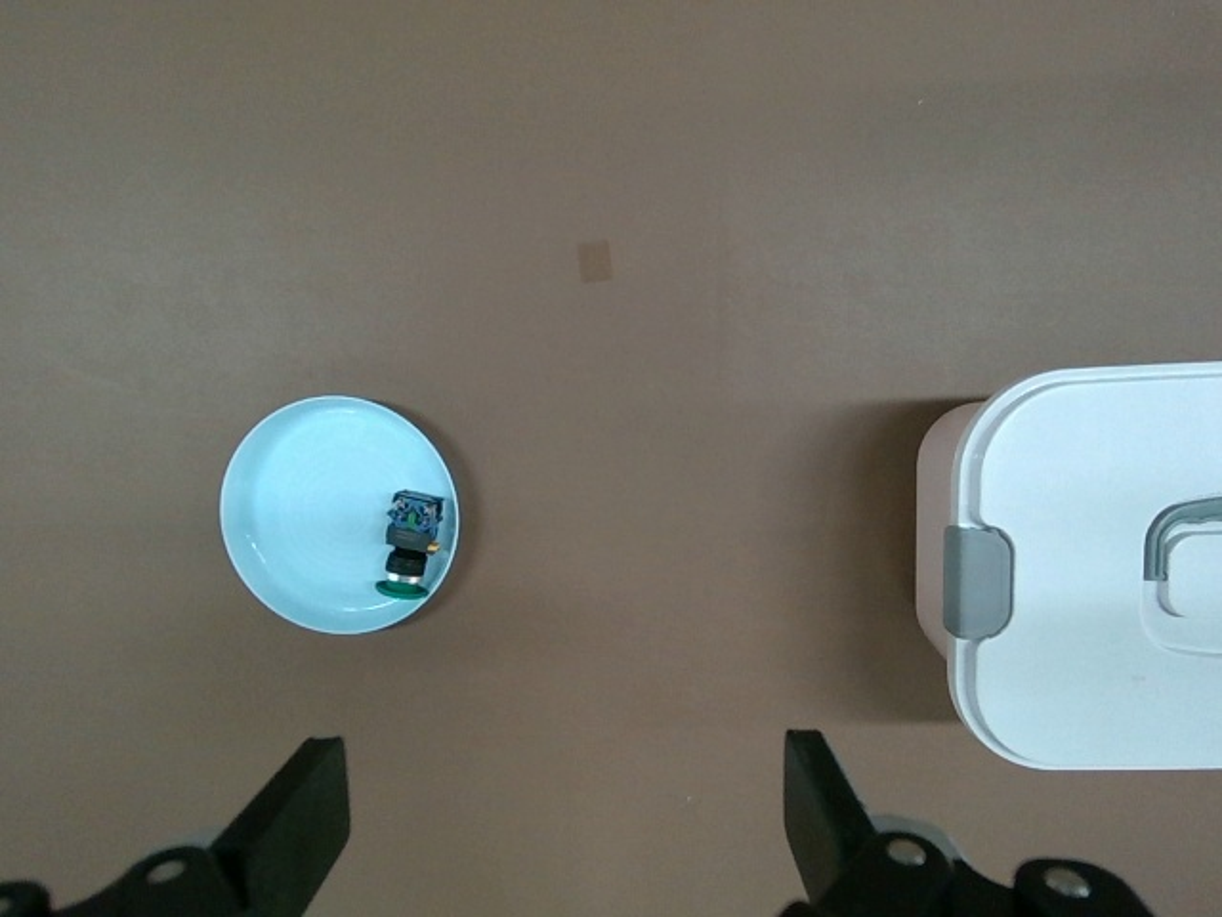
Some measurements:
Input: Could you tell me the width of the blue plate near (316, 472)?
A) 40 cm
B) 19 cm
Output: B
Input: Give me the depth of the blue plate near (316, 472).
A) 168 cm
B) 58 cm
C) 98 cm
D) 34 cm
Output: B
